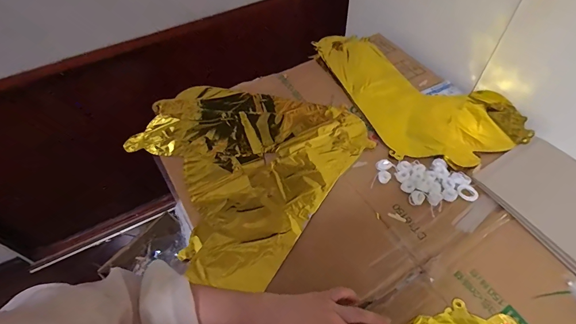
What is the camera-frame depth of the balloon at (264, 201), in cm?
57.0
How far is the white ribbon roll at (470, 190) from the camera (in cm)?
50.9
